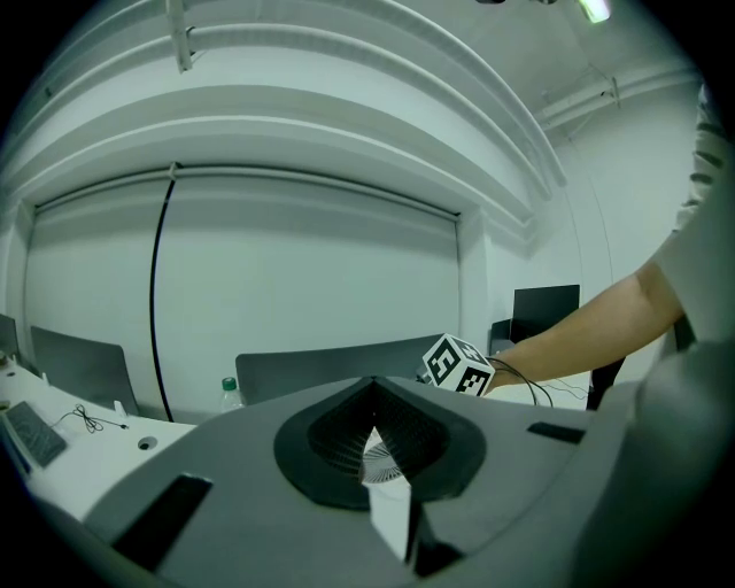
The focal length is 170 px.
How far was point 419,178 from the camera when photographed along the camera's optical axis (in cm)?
80.5

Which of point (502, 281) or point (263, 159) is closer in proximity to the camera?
point (263, 159)

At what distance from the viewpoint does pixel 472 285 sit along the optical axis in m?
1.057

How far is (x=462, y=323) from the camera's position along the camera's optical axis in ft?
3.636

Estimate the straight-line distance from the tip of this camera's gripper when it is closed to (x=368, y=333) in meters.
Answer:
0.756

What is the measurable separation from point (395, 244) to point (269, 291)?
2.237 feet

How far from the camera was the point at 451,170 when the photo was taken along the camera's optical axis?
3.015ft

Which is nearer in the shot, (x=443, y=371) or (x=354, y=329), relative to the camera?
(x=443, y=371)

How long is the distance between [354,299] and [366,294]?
0.070 metres

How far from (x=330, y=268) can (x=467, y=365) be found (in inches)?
27.57

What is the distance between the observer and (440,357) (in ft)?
0.765

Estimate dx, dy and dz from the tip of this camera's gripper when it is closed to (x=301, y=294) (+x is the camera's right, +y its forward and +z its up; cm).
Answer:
(-30.2, 62.1, 4.3)

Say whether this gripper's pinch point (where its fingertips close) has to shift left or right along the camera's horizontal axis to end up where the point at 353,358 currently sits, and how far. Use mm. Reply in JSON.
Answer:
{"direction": "left", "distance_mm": 58}

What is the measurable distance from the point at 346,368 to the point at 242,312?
48.8cm

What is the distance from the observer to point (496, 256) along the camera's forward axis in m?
1.086

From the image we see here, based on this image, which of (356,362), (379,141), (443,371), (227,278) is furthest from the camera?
(379,141)

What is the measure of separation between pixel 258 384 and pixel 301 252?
0.550 m

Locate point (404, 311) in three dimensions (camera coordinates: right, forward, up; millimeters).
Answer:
(200, 943, -109)

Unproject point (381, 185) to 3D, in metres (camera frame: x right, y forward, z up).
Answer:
(0.074, 0.887, 0.603)

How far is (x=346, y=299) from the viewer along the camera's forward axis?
813mm

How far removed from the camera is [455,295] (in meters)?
1.126

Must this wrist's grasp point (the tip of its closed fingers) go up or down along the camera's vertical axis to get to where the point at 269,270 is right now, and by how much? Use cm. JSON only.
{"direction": "up", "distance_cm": 14.6}

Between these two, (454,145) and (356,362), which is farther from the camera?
(454,145)

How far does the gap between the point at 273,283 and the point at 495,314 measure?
1339mm

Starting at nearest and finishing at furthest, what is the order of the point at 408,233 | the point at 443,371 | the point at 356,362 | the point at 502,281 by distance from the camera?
the point at 443,371 → the point at 356,362 → the point at 408,233 → the point at 502,281

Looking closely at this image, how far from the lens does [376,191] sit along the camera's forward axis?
87.0 centimetres

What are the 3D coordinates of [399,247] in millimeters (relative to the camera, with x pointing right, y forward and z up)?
(171, 948, 251)
